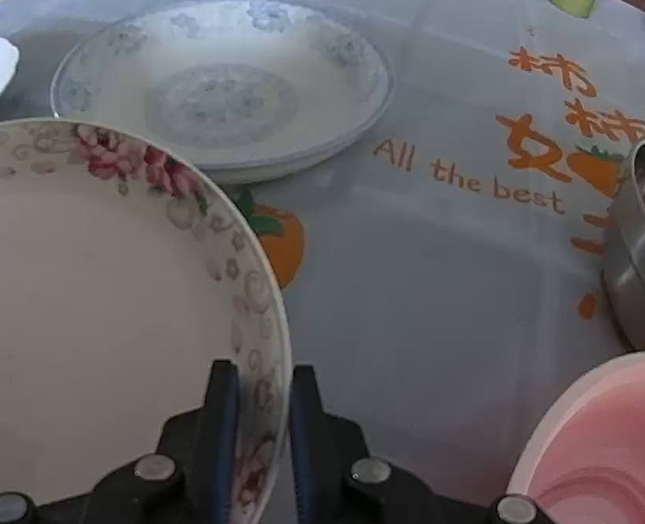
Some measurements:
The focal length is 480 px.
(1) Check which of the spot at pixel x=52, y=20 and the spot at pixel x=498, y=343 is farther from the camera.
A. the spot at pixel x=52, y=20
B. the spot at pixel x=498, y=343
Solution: A.
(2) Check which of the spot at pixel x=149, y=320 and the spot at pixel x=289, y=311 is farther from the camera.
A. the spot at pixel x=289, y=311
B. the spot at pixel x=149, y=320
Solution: A.
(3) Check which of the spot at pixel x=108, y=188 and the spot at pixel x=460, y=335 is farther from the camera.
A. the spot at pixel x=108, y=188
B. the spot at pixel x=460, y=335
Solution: B.
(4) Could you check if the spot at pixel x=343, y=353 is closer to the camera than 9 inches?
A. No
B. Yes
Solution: B.
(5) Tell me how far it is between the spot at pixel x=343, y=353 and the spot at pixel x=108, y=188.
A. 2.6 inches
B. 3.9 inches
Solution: B.
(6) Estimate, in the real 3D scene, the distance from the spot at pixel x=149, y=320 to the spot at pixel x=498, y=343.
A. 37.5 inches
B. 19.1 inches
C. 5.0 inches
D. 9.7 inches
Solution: C.
